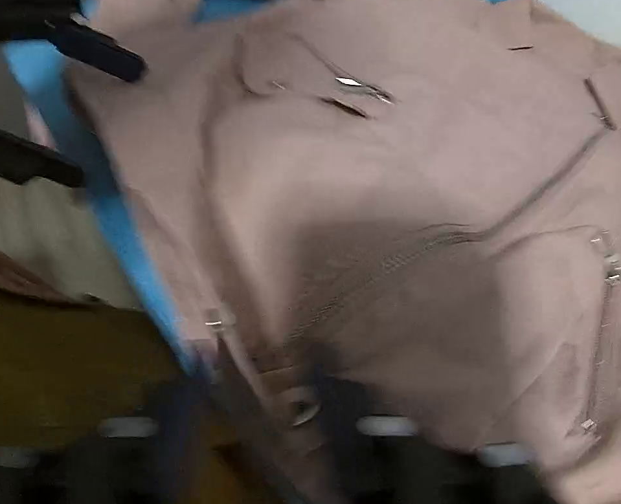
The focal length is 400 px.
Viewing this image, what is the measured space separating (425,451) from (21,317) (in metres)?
0.168

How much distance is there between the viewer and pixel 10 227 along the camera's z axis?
3.148 ft

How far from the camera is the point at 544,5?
36.0 centimetres

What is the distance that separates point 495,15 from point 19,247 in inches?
47.77

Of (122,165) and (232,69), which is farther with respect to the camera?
(232,69)

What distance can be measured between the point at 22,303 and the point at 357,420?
0.521ft

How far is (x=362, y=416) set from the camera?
0.085m

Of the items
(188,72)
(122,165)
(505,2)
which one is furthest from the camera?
(505,2)

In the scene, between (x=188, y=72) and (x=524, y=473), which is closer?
(x=524, y=473)

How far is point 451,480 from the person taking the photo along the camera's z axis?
67 millimetres

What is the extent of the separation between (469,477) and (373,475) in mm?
20

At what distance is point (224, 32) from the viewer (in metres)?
0.265

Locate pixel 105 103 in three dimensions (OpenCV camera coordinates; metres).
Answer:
(-0.117, -0.089, 0.201)

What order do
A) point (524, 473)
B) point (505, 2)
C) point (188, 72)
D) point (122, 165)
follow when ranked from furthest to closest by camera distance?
point (505, 2) > point (188, 72) > point (122, 165) > point (524, 473)

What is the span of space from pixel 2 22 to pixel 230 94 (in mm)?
151

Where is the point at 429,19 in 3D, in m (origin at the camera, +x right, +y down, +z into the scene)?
(0.121, -0.220, 0.324)

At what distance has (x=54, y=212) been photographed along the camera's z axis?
0.999 m

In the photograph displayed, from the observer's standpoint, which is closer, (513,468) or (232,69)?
(513,468)

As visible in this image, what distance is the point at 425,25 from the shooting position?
316mm

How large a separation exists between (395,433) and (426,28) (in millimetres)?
349

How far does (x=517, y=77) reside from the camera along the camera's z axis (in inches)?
11.62

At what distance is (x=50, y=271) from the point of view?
0.898 m

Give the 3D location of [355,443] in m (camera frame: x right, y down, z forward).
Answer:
(0.011, 0.040, 0.077)
